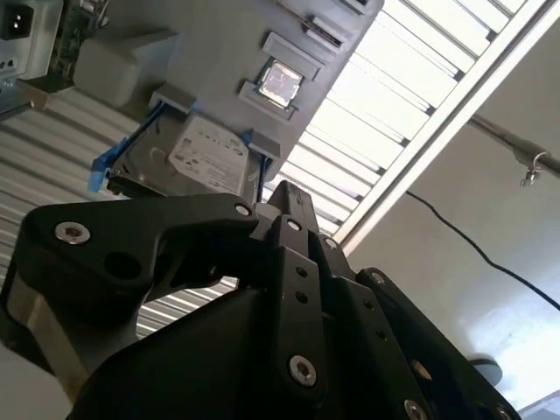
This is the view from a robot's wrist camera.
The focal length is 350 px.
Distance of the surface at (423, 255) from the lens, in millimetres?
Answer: 1405mm
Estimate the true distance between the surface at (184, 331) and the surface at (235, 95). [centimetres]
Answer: 29.3cm
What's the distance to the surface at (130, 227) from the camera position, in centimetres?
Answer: 8.0cm
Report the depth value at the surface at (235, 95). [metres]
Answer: 0.328m
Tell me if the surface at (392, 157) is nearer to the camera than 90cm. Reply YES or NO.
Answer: YES
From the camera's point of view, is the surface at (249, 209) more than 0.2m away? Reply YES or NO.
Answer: NO
